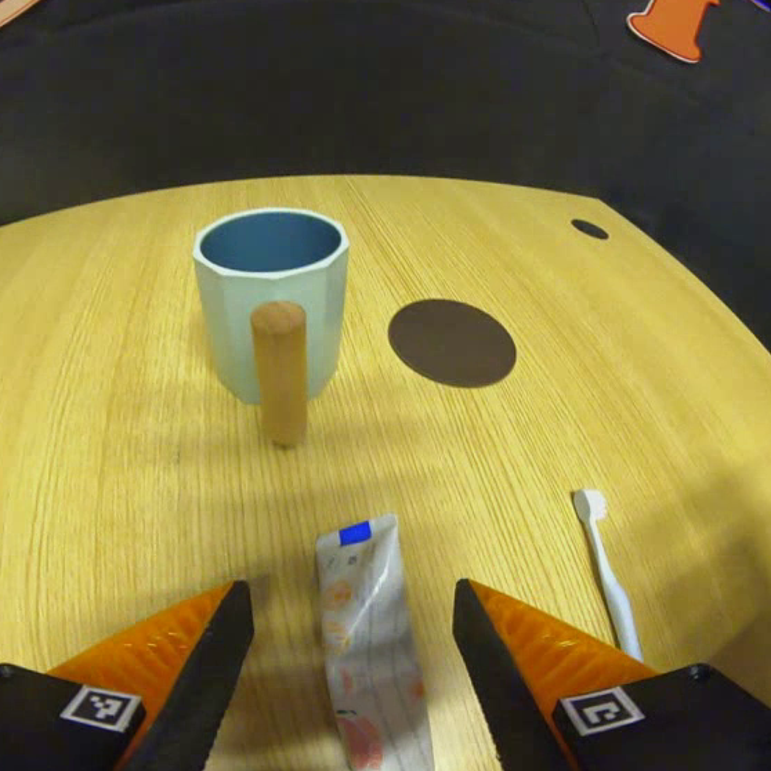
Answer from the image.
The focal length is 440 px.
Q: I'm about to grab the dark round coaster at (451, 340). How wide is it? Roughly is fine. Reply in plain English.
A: About 0.09 m.
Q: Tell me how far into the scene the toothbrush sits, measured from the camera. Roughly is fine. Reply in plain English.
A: 0.21 m from the camera.
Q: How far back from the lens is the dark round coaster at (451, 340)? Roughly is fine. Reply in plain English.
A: Close to 0.29 m.
